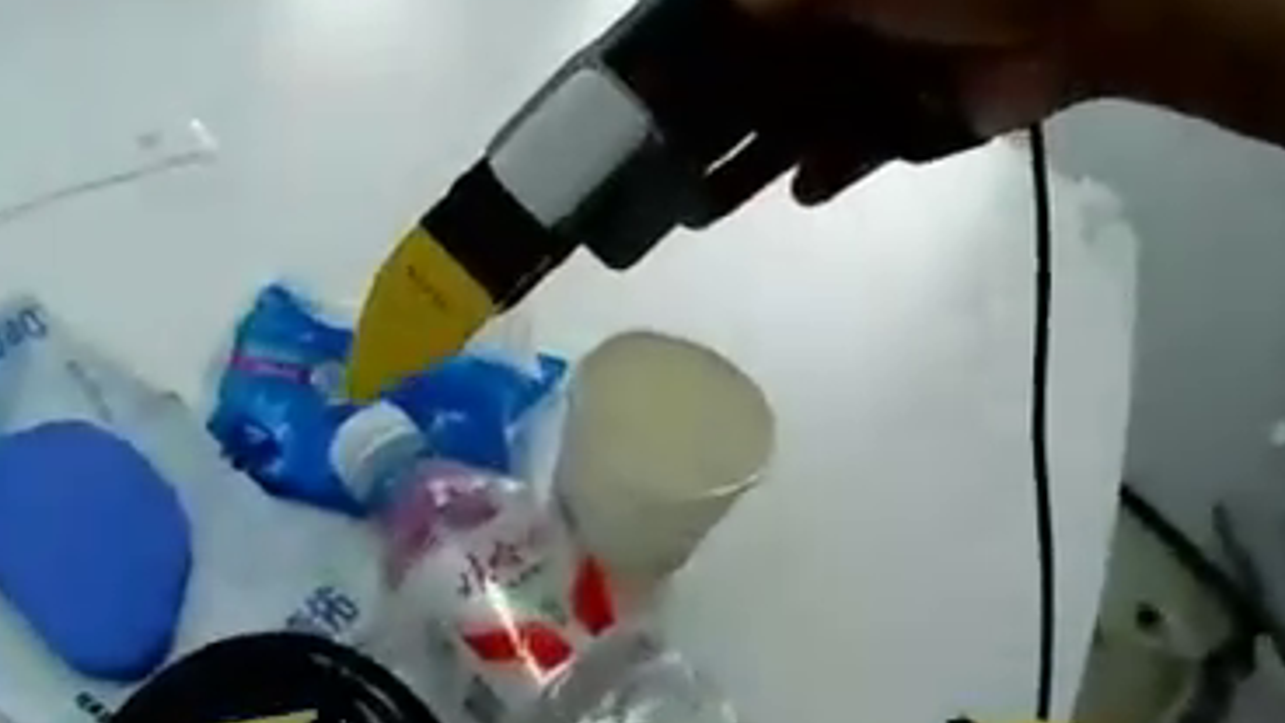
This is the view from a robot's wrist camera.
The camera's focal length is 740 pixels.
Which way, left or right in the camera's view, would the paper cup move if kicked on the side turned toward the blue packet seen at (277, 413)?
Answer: right
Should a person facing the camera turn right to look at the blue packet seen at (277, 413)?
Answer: yes
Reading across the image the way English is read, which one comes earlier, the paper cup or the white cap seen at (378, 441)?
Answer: the white cap
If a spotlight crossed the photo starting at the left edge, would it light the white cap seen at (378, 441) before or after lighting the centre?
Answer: before
